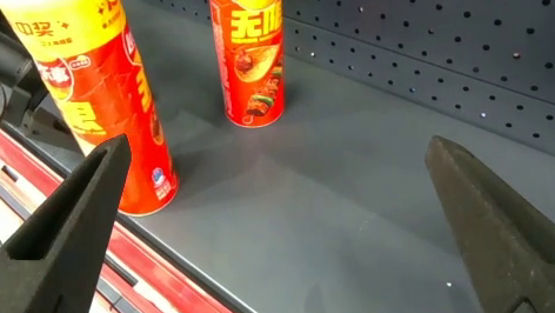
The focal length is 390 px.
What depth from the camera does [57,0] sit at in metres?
0.202

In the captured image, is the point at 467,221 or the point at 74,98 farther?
the point at 74,98

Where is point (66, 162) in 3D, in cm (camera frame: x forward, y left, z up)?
(39.4, 22.1, -0.7)

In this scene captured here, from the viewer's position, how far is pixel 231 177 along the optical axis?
38.0 cm

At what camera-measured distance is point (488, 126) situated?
1.359 ft

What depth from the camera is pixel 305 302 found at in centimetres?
29.9

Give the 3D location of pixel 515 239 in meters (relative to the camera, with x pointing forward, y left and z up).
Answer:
(0.082, -0.048, -0.017)

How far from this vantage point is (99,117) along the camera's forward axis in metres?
0.261

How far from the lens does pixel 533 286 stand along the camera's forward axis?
77 mm

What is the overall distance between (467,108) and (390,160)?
10.3 cm

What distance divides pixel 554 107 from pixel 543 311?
365mm

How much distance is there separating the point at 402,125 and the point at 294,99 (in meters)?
0.120

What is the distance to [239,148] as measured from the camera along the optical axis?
0.404m

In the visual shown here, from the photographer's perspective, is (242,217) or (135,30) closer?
(242,217)

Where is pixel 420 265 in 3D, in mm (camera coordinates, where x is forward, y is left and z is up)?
(319, -113, -87)

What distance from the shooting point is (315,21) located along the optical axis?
1.484ft

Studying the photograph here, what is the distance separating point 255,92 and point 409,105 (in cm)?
17.6

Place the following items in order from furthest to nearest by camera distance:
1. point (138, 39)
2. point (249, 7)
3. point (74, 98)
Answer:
point (138, 39) → point (249, 7) → point (74, 98)

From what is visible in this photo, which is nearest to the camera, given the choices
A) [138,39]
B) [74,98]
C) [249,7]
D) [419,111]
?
[74,98]

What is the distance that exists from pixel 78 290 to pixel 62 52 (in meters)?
0.188

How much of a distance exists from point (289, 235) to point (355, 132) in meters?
0.141

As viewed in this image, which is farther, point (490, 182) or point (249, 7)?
point (249, 7)

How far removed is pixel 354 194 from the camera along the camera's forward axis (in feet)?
1.194
